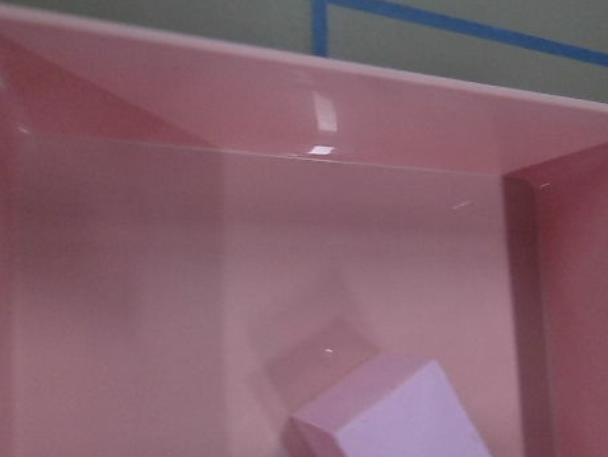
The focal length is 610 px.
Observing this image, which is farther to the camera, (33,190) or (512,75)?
(512,75)

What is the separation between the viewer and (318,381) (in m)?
0.330

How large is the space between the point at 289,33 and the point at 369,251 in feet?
0.441

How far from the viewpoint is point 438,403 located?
0.280m

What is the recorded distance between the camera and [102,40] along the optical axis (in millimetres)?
227

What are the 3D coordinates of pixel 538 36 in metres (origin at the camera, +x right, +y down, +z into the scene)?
(0.165, -0.135, 0.424)

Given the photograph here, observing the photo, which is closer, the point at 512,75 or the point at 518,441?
the point at 518,441

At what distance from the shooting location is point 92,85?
0.857 feet

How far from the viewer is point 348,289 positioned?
344 mm

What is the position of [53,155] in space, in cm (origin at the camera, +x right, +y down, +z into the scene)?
(-12.0, -3.5, 30.5)

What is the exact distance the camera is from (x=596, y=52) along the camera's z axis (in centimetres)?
44.0

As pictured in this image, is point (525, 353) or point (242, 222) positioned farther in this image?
point (525, 353)

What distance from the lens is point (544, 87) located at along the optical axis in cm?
41.9

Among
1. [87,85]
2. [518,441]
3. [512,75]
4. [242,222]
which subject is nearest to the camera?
[87,85]

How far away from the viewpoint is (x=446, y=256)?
14.52 inches

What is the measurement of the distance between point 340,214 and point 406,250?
0.152 feet

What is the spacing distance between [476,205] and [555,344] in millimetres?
102

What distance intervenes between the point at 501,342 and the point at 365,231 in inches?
4.45

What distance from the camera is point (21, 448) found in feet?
0.924

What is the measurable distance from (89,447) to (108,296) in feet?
0.231

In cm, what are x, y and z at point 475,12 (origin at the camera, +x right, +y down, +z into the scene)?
(11.5, -14.5, 40.8)

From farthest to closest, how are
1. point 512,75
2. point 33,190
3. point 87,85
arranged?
point 512,75, point 33,190, point 87,85

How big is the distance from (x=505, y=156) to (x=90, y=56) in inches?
9.14
